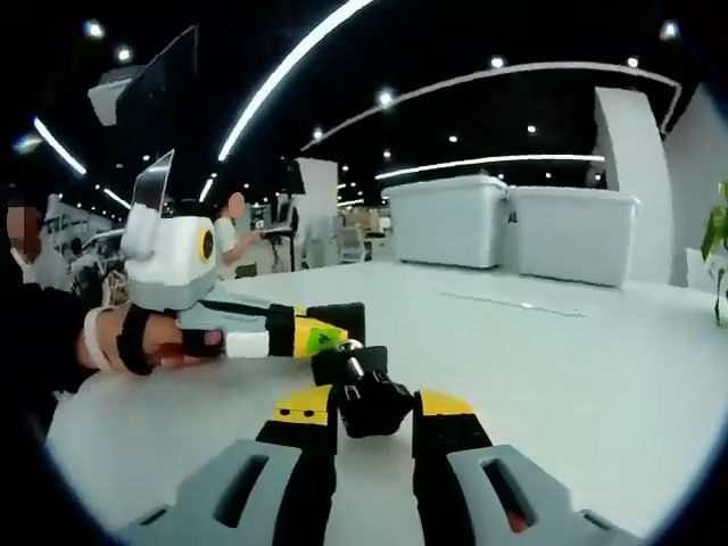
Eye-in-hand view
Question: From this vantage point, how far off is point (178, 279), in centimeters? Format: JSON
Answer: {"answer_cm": 11.4}

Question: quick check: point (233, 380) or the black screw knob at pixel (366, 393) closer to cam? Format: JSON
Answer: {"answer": "black screw knob at pixel (366, 393)"}

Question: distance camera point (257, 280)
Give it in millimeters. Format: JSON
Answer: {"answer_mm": 555}

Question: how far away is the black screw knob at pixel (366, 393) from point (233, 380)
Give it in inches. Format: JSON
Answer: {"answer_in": 5.0}

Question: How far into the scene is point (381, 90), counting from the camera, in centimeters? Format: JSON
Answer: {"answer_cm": 264.6}

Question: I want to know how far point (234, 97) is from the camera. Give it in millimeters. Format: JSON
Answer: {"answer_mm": 2077}

